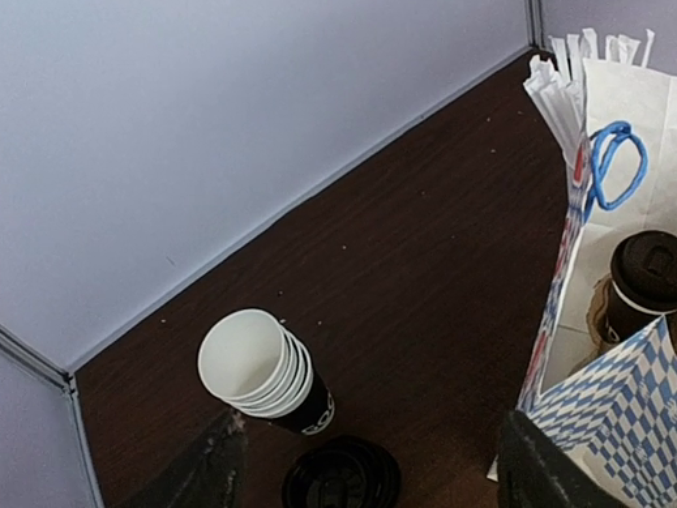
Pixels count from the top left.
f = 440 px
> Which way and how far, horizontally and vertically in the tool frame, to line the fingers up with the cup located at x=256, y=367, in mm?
104 left, 198 down
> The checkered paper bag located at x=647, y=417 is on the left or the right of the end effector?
right
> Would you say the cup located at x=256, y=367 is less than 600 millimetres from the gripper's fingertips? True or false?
True
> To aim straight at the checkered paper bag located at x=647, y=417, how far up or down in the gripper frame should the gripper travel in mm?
99 down
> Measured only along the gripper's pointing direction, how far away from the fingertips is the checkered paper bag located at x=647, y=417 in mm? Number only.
65
